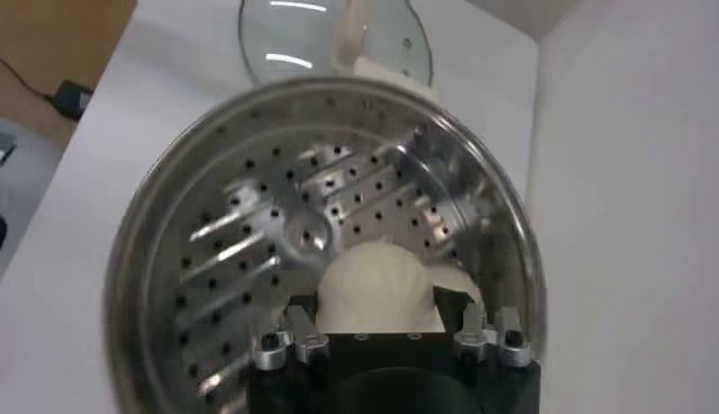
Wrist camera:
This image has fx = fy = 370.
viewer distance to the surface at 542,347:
280 mm.
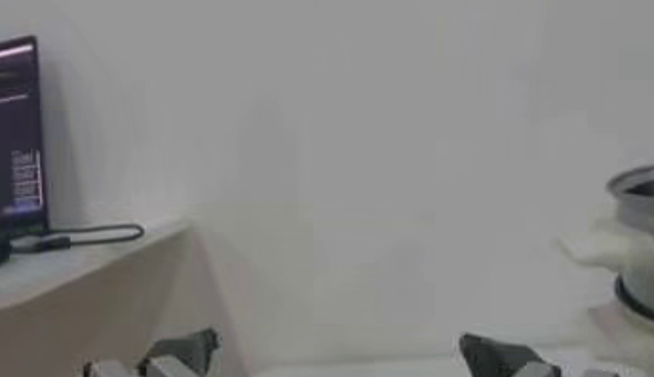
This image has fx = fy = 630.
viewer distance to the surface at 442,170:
732 mm.
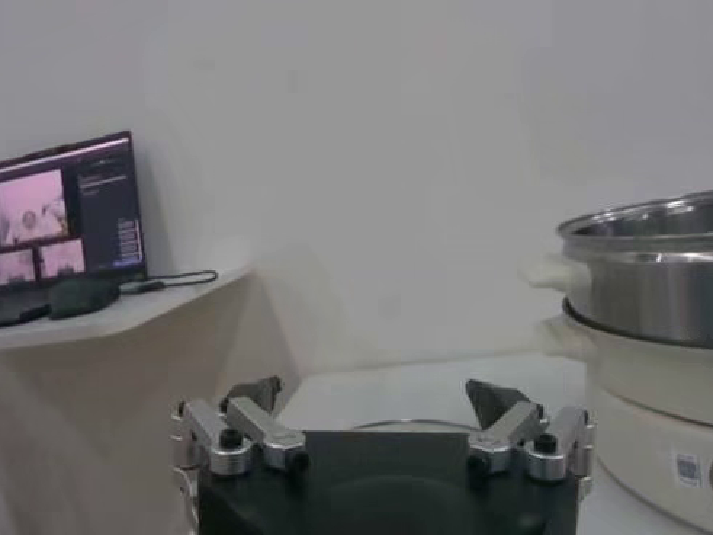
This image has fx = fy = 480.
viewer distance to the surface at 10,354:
972 mm.
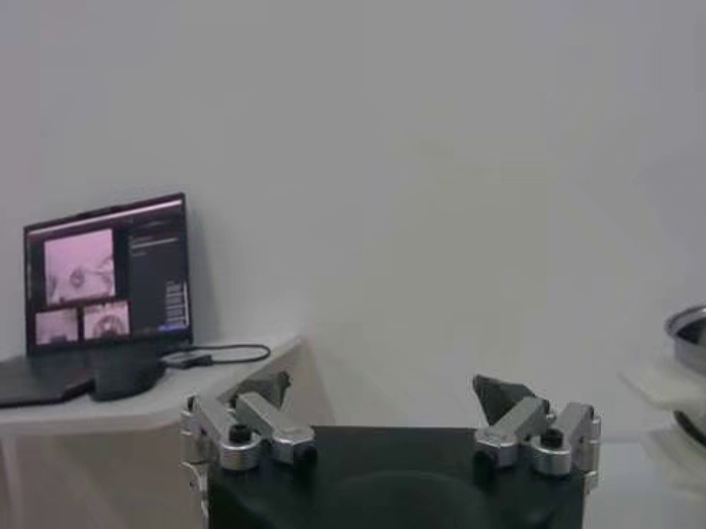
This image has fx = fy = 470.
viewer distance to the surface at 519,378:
682 mm.
